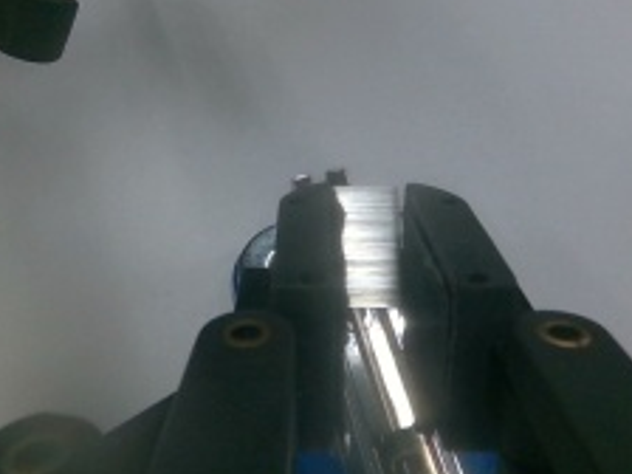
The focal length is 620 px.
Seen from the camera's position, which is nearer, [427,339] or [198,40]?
[427,339]

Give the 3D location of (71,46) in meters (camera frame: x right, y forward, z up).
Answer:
(-0.103, 0.252, 0.080)

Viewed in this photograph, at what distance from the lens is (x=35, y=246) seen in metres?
0.199

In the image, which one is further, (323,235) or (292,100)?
(292,100)

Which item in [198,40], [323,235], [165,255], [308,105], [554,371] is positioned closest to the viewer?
[554,371]

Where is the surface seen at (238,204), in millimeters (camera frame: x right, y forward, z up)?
(-26, 204, 11)

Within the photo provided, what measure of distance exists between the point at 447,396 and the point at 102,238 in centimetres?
15.0

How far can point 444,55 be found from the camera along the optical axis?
0.780 ft

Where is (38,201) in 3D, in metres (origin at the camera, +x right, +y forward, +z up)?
(-0.095, 0.209, 0.012)

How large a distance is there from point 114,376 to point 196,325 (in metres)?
0.026

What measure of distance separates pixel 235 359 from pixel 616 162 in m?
0.181

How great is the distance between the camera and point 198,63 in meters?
0.243

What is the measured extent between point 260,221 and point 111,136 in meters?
0.069

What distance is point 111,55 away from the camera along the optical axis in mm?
248

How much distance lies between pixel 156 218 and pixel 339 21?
0.380ft

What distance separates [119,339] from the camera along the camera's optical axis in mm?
181

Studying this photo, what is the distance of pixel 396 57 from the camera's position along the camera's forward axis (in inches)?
9.37

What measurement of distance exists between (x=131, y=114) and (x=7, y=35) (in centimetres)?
10.2

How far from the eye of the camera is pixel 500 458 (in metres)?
0.074

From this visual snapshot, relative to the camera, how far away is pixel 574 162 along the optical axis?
0.206 m

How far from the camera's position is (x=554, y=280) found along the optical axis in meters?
0.183

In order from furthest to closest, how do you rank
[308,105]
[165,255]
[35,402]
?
[308,105]
[165,255]
[35,402]

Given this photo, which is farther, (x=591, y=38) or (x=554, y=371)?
(x=591, y=38)
